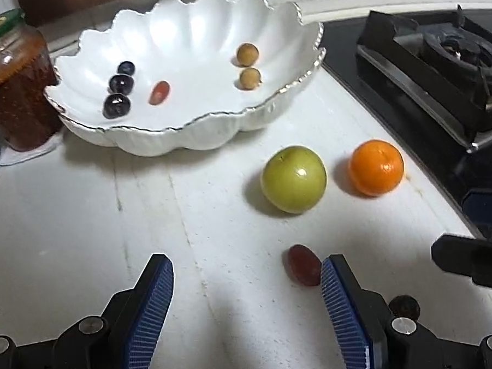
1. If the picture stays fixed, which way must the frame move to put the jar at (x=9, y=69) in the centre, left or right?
left
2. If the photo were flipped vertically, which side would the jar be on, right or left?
left
